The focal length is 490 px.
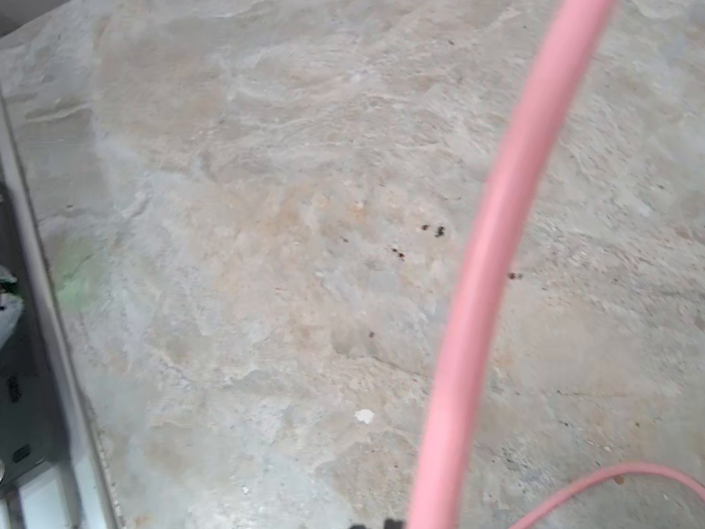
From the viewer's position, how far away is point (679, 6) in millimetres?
305

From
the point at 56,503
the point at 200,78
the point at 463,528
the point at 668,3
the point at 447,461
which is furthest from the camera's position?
the point at 200,78

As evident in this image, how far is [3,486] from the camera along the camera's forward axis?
0.258 meters

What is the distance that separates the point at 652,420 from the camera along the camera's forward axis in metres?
0.216

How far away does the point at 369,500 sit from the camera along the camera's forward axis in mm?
230

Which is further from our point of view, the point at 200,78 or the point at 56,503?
the point at 200,78

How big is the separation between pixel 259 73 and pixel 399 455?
25.9 centimetres

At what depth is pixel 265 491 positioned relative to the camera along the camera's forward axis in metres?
0.242

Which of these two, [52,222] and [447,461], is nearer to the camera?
[447,461]

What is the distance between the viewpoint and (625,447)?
0.705ft

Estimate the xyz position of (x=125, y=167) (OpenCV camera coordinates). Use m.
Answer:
(-0.153, -0.061, 0.346)

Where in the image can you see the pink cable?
(508, 194)

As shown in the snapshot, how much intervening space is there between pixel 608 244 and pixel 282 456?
0.196 m

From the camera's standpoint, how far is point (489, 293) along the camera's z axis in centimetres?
6.9

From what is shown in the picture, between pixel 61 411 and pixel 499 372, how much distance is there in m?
0.235

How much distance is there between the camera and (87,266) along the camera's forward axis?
31.9 centimetres

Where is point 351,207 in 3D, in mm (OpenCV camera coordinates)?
(0, -31, 296)

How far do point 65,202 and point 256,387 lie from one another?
191 millimetres
